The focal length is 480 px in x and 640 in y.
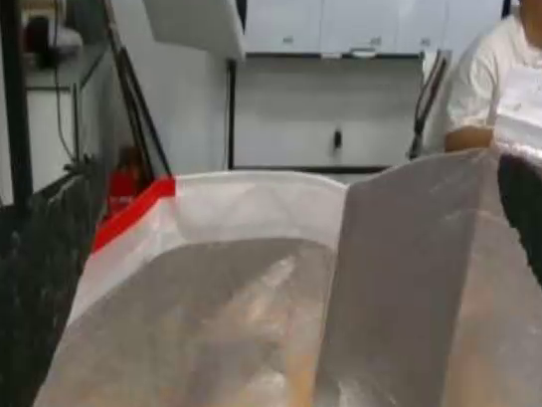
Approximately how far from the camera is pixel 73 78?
1.806 meters

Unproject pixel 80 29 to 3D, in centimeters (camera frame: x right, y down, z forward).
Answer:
(-96.9, -66.4, 241.9)

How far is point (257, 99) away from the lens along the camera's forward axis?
3.025m

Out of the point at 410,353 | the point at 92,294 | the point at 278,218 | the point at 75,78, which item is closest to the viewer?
the point at 92,294

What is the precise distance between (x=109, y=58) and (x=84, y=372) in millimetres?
2666

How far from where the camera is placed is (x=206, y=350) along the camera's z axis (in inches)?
11.35

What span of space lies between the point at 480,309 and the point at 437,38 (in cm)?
301.4

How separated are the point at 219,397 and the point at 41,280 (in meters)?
0.220

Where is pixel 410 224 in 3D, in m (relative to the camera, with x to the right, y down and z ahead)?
(0.081, 0.009, 0.284)

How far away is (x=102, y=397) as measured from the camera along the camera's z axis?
0.802 ft

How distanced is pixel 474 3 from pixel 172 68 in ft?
6.364

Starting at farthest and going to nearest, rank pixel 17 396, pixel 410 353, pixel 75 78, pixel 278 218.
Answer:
pixel 75 78 → pixel 410 353 → pixel 278 218 → pixel 17 396

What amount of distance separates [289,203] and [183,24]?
1.620 meters

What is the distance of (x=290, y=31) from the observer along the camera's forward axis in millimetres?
2820

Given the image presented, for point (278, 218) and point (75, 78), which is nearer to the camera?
point (278, 218)

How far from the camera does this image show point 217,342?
0.953 ft

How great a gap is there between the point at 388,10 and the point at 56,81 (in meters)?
2.001

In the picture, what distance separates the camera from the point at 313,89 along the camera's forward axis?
10.109 feet

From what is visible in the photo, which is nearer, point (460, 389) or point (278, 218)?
point (278, 218)

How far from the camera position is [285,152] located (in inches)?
124.80

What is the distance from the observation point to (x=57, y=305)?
0.101 metres

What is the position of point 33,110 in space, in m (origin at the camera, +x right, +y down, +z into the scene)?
(-0.836, -0.245, 1.687)

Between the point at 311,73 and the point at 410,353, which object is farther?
the point at 311,73
